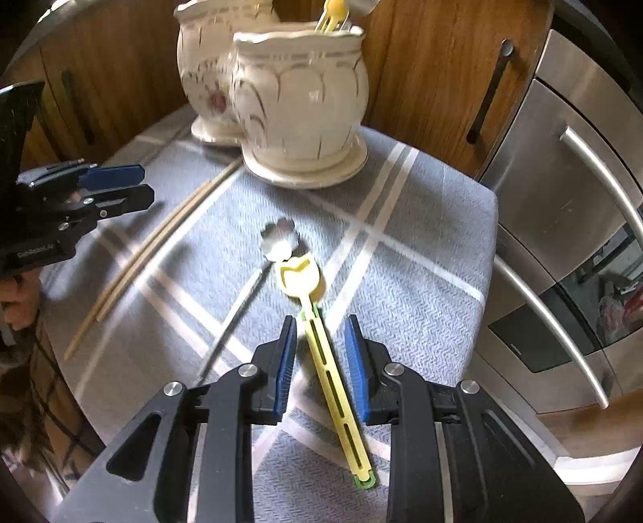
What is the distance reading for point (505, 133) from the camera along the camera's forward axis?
0.202 metres

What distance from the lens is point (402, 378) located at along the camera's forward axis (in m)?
0.073

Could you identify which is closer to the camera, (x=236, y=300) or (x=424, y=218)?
(x=236, y=300)

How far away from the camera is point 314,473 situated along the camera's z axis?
0.305ft

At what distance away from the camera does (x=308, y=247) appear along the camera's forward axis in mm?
160

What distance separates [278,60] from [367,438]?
20.0cm

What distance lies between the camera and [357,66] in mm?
108

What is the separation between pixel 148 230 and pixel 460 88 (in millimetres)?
362

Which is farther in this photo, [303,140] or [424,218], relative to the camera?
[424,218]

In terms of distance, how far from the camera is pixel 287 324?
112mm

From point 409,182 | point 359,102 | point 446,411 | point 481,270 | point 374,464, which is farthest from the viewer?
point 409,182

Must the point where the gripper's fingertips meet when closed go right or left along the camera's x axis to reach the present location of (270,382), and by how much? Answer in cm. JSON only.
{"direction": "left", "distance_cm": 1.7}

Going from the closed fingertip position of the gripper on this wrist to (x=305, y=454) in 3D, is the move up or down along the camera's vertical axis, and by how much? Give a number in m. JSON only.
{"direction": "down", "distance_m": 0.060}

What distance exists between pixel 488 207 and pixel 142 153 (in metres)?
0.378

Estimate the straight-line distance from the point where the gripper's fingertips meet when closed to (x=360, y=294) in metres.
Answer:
0.034

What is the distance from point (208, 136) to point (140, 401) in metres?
0.218

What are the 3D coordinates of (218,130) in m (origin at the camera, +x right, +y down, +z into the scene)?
(-0.089, -0.118, 0.184)

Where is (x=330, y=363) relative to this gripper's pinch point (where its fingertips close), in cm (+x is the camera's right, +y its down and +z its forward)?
(0.5, 1.4, -1.0)

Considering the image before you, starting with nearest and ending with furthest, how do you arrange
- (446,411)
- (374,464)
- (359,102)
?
(446,411), (374,464), (359,102)

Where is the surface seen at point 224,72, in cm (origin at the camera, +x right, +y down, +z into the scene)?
(-6.4, -13.0, 12.2)

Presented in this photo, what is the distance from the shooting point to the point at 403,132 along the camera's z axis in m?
0.317

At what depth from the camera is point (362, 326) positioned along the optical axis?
0.135m

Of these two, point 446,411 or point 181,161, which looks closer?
point 446,411

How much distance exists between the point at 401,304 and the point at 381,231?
5.4cm

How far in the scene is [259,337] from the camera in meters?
0.130

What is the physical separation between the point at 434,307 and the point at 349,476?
111 mm

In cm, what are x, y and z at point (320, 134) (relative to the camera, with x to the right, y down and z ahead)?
(0.1, -7.7, 13.3)
